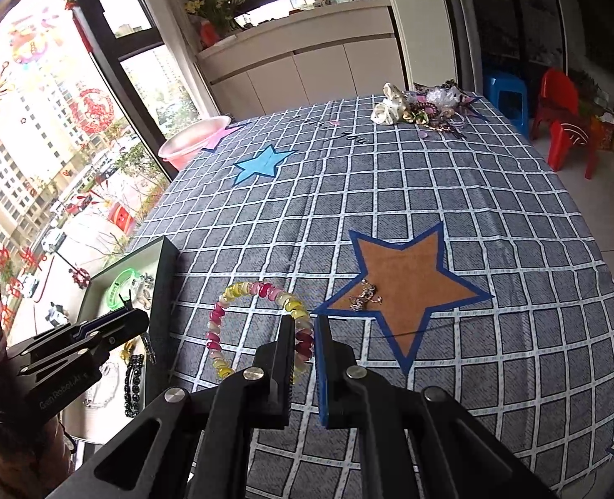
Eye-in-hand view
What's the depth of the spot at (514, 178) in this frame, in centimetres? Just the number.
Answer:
26.4
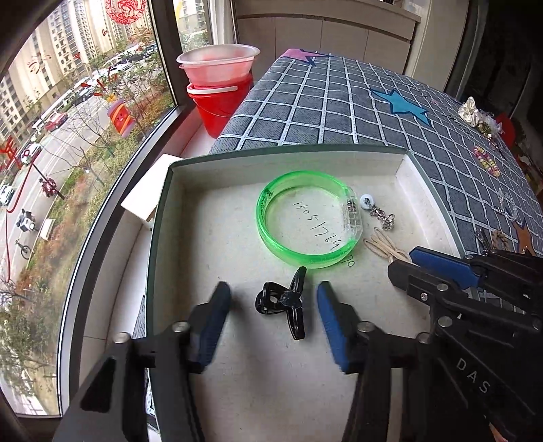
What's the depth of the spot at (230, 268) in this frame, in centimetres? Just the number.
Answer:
13.7
